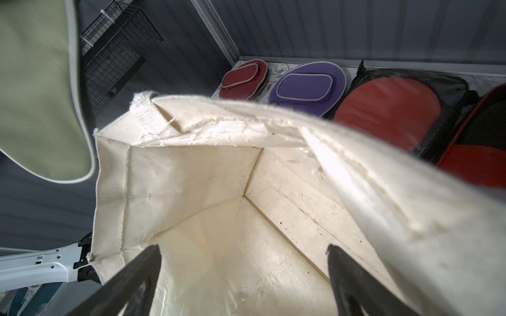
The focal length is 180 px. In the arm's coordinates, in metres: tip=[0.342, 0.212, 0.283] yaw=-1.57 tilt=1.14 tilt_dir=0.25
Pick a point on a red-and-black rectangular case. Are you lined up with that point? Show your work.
Red-and-black rectangular case: pixel (389, 109)
Spot straight below the gripper: (323, 279)
Error right in the picture ≈ 0.176 m
Error up in the picture ≈ 0.241 m
Picture right, in the arm's axes = (cos(yaw), sin(yaw)) = (cos(-1.57), sin(-1.57)) = (0.001, -1.000)
Picture up, in the arm's axes = (-sin(yaw), cos(yaw)) = (1.000, 0.001)
Move = error right · picture right + error up · picture up = 0.176 · (0.001, -1.000) + 0.241 · (1.000, 0.001) = (0.241, -0.176) m
New position = tip + move = (0.342, 0.212) + (0.241, -0.176) = (0.583, 0.036) m
Distance to move = √(0.241² + (-0.176)²) = 0.298 m
Lined up (within 0.02 m)? 0.298 ≥ 0.02, so no
